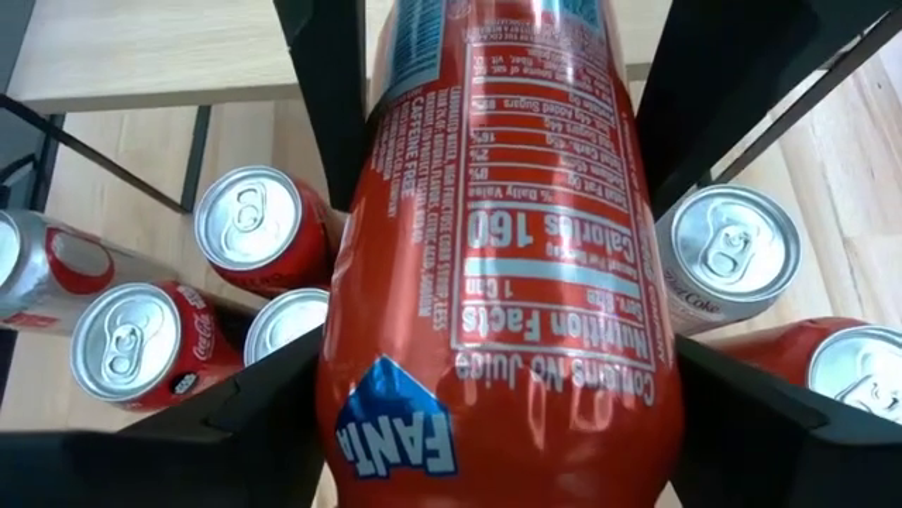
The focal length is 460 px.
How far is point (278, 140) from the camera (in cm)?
37.7
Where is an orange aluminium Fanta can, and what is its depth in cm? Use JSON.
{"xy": [493, 284], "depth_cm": 6.6}
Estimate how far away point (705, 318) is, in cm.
21.0
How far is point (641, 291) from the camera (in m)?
0.074
